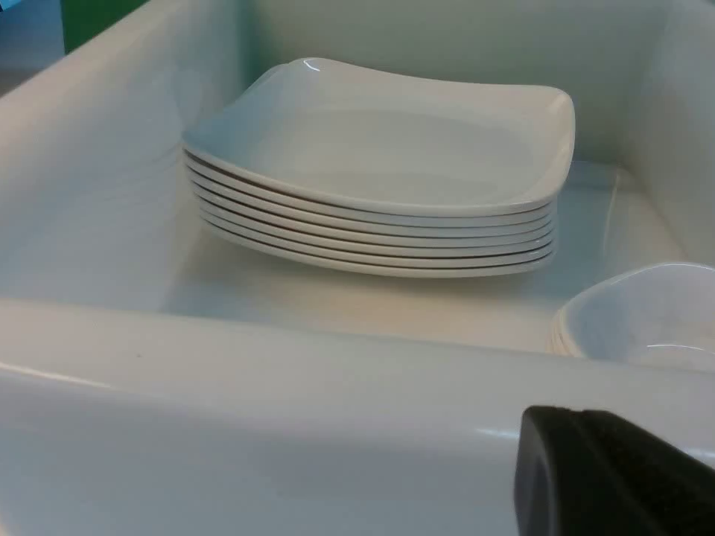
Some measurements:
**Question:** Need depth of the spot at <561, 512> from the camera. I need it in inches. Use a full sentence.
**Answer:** Looking through the camera, the spot at <561, 512> is about 3.4 inches away.

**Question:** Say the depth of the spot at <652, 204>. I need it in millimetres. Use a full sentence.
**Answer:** The camera sees the spot at <652, 204> at a depth of 550 millimetres.

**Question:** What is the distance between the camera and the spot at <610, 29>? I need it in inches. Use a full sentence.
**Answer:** The spot at <610, 29> is at a depth of 22.3 inches.

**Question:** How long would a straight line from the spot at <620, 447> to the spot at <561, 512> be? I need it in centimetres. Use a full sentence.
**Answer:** The spot at <620, 447> and the spot at <561, 512> are 2.0 centimetres apart.

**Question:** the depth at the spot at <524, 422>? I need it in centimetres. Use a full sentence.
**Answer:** The spot at <524, 422> appears at a camera distance of 11.7 centimetres.

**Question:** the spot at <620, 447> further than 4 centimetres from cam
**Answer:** Yep

